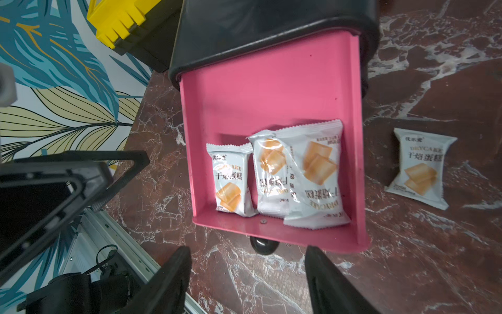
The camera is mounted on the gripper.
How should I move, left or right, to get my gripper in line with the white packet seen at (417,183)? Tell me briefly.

From what I can see, right.

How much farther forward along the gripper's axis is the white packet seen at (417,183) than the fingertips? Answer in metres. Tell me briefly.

About 0.101 meters.

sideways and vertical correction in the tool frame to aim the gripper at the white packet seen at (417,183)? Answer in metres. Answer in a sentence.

It's 0.190 meters to the right and 0.027 meters down in the gripper's frame.

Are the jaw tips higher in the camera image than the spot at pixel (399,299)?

Yes.

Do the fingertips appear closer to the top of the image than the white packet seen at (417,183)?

No.

